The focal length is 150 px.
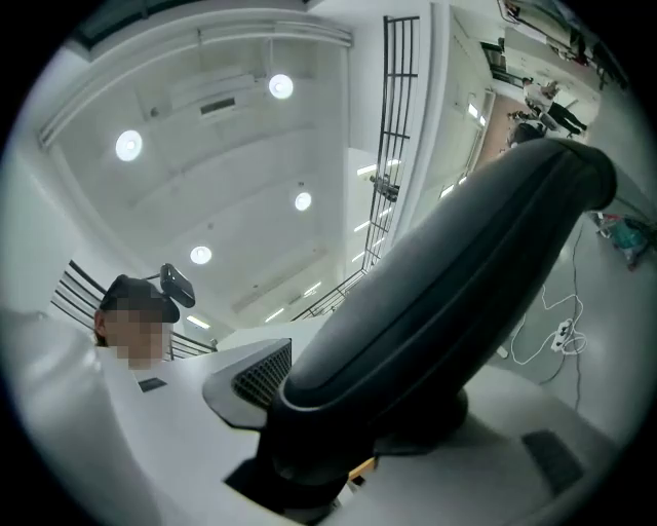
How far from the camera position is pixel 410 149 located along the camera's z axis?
2.539 metres

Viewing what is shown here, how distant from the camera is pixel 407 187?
310.6 centimetres

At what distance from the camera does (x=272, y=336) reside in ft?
11.667

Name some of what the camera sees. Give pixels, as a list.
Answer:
- grey handle [461,267]

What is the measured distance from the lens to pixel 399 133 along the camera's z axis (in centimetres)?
264.0
